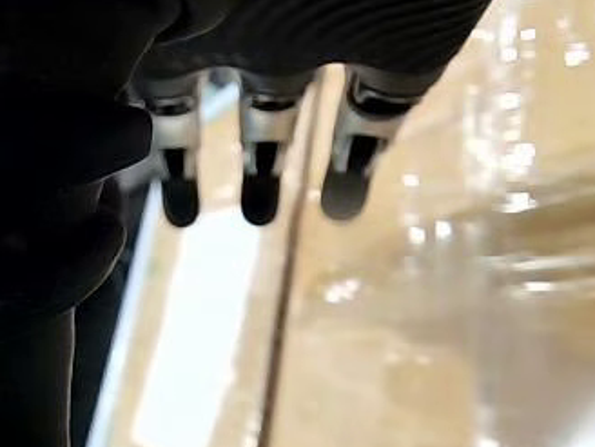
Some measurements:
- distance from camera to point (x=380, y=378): 9.4 in.
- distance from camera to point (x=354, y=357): 9.9 in.
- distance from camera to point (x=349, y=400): 9.7 in.
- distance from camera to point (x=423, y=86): 5.1 in.
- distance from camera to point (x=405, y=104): 5.5 in.
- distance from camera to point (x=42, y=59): 2.1 in.
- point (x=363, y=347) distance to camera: 9.8 in.
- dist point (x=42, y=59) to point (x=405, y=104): 3.9 in.
